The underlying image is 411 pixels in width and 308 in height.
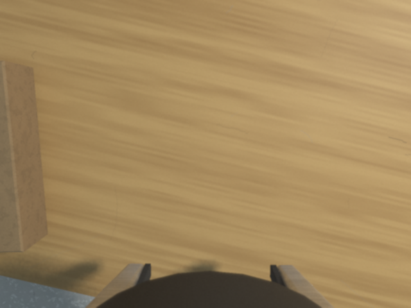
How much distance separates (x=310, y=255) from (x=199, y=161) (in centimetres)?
7.2

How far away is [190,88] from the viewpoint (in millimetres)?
149

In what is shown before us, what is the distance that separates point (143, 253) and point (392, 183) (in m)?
0.126

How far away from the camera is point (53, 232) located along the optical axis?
15.9 centimetres

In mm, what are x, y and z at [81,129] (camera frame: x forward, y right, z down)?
(152, -59, -12)

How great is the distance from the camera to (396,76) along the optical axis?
146 millimetres

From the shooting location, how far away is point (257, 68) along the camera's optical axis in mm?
147

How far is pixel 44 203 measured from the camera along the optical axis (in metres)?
0.155

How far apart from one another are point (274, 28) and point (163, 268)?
128 mm

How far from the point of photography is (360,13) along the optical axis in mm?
143

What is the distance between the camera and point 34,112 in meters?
0.148

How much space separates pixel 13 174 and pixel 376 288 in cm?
17.8

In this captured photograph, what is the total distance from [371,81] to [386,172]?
0.044 meters

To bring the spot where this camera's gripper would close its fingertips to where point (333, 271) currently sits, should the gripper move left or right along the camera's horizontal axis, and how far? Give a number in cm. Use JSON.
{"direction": "right", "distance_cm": 6.2}

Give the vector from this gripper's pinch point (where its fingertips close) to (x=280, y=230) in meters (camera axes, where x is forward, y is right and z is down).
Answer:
(0.034, 0.035, -0.007)

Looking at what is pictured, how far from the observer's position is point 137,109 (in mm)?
150

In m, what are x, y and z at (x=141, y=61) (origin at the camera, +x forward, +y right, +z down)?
(0.147, -0.030, -0.043)

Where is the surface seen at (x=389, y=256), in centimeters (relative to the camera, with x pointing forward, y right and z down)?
(15.7, 9.1, 5.0)

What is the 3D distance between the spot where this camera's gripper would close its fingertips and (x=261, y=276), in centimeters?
4.9

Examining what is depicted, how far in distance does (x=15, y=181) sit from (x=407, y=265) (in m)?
0.187

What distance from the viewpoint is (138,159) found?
154 mm
